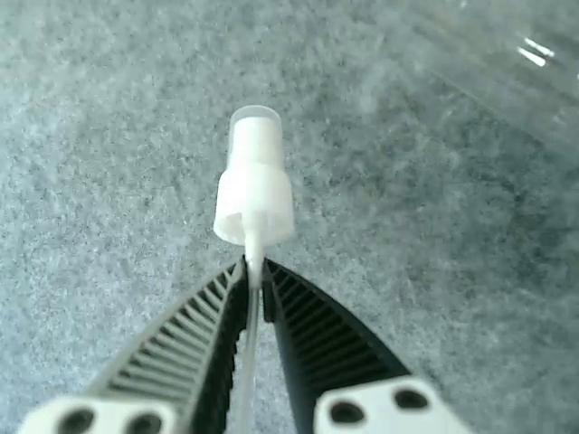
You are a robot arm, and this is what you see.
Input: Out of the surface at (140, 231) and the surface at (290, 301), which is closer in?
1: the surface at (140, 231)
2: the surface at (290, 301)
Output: 2: the surface at (290, 301)
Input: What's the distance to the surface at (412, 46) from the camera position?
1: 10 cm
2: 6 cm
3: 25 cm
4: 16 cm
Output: 4: 16 cm
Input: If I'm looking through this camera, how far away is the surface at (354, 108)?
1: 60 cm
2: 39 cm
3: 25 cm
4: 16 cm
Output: 4: 16 cm
